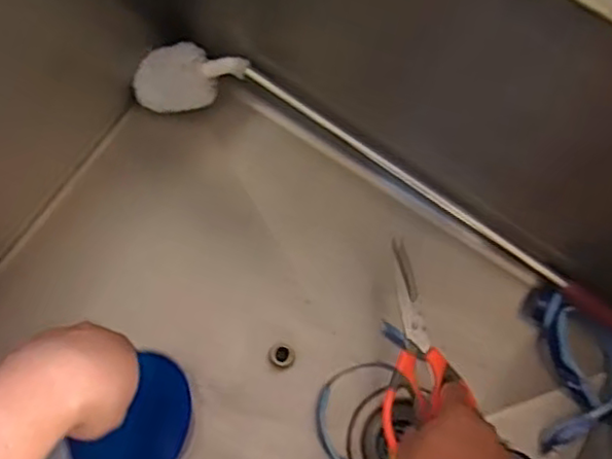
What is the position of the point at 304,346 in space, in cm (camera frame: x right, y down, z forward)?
(-0.1, 12.2, 71.3)

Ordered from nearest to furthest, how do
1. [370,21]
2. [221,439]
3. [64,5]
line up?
[64,5] < [221,439] < [370,21]

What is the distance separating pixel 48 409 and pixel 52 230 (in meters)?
0.410

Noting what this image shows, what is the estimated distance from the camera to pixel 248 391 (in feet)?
2.258

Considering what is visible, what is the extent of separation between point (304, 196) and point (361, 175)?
0.213 ft

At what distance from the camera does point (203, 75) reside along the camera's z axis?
2.352ft

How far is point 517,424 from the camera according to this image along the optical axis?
705 millimetres

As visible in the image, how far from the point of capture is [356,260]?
0.740 m

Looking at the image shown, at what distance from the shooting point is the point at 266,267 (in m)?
0.723

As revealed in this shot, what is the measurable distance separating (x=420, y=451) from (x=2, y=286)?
46.0 cm

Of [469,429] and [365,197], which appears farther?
[365,197]

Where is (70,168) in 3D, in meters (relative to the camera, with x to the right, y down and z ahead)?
(-0.252, -0.066, 0.730)

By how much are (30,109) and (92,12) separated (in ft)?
0.353

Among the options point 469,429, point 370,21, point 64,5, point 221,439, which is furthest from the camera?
point 370,21

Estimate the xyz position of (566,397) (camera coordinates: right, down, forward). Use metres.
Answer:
(0.263, 0.170, 0.695)

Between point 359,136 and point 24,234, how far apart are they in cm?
43.5

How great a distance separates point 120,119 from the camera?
2.467ft

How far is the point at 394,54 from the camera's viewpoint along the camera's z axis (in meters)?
0.875

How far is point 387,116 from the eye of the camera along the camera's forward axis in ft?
2.954

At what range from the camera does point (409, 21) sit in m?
0.859

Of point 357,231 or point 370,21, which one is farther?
point 370,21

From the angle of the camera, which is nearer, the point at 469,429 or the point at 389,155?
the point at 469,429

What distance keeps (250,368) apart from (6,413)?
1.217 feet
